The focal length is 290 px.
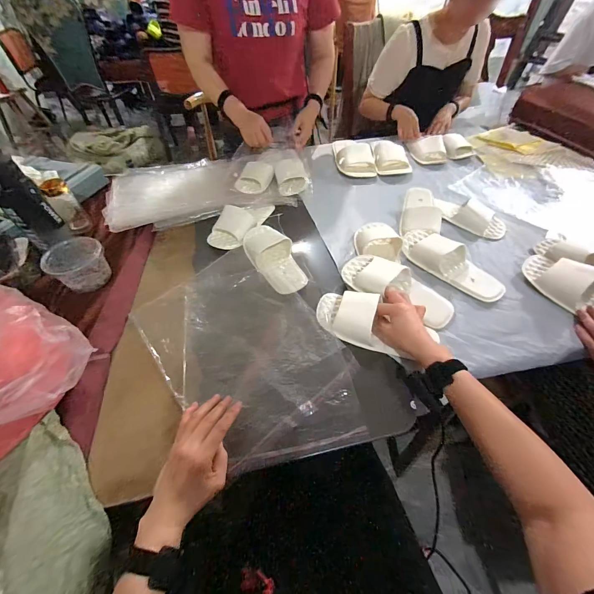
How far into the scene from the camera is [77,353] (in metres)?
0.464

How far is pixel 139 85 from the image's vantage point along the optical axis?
2.204m

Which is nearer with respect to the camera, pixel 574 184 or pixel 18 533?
pixel 18 533

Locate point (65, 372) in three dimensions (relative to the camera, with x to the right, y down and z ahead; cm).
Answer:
(-35.9, 11.8, 44.7)

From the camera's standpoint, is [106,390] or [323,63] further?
[323,63]

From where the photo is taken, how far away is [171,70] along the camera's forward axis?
2.126 meters

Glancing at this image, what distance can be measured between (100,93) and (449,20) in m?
2.306

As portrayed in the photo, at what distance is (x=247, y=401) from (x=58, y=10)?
259.9 cm

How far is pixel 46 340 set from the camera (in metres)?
0.420

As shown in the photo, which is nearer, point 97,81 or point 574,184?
point 574,184

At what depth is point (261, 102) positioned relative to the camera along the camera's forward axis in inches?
34.61

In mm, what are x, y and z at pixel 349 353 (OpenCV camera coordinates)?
(91, 99, 503)

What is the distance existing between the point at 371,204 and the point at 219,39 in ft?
1.982

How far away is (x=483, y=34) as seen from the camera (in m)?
0.962

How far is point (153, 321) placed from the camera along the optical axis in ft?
1.872

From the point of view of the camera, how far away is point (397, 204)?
0.822m

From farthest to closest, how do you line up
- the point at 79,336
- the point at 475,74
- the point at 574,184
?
1. the point at 475,74
2. the point at 574,184
3. the point at 79,336

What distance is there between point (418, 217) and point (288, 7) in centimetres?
64.1

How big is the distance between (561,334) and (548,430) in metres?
0.220

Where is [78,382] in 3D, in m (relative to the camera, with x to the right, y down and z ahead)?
(-0.358, 0.139, 0.473)

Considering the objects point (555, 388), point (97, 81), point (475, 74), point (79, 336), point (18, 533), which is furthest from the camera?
point (97, 81)

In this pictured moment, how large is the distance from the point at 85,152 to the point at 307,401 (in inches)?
102.16

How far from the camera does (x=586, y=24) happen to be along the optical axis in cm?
109.7
